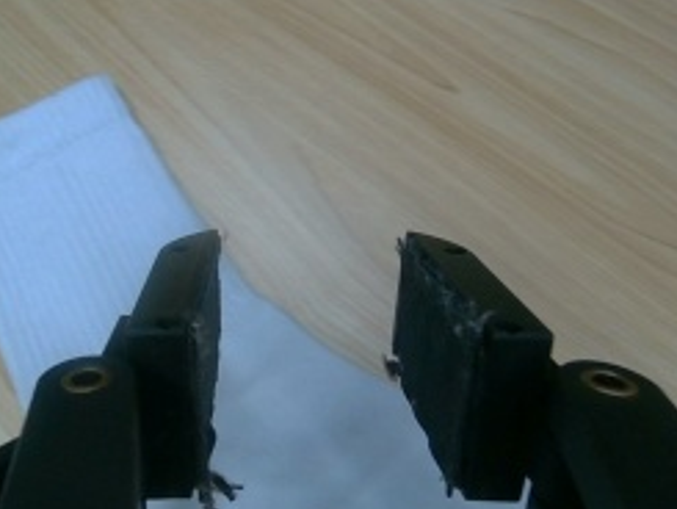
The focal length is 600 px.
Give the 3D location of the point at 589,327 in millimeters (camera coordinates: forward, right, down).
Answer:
(188, 73, 22)

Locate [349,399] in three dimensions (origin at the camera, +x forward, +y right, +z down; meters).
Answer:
(0.170, 0.003, 0.041)

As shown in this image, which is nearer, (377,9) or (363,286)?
(363,286)

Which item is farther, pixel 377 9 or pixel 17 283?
pixel 377 9

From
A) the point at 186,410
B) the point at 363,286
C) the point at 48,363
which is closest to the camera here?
the point at 186,410

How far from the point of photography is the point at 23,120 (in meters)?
0.188

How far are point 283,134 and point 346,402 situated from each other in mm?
93

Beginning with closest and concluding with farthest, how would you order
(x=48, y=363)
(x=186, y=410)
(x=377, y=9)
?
(x=186, y=410) → (x=48, y=363) → (x=377, y=9)

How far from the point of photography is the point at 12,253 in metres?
0.173

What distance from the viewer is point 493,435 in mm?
78

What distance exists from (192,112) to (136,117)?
20 mm

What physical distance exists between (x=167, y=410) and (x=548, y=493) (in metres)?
0.046

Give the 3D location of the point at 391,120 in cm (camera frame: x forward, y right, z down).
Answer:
(21.4, 1.8, -4.7)

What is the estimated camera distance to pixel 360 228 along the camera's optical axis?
0.638ft

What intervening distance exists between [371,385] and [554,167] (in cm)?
9.9

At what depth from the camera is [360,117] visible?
0.702 ft

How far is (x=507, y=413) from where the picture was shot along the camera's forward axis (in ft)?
0.254

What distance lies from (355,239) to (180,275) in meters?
0.111

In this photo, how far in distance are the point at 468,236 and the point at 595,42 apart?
10.1 cm

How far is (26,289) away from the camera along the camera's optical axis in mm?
170

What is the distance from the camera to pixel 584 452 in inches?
2.54

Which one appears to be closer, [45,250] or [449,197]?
[45,250]

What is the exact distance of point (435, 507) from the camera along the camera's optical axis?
0.161 meters
